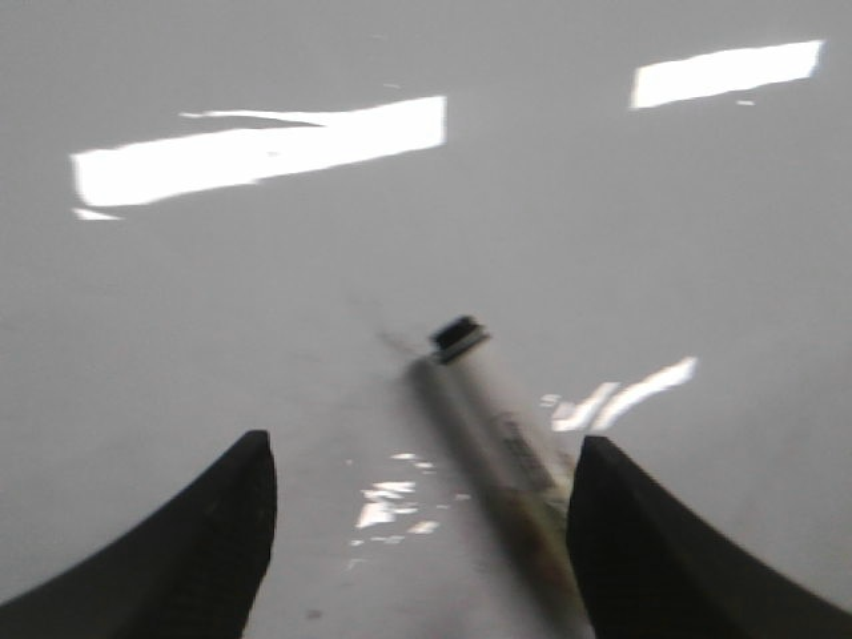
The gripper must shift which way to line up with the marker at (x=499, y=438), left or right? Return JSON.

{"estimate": "right"}

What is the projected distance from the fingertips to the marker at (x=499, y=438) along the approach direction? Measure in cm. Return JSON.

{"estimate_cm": 6.5}

